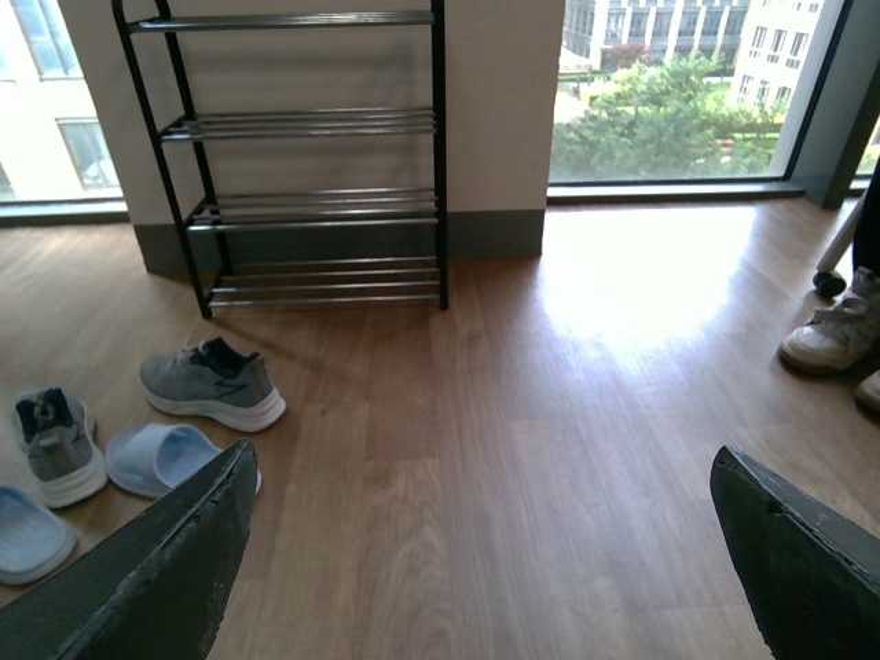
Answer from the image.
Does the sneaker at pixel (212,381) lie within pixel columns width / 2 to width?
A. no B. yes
A. no
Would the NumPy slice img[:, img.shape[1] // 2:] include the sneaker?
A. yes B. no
B. no
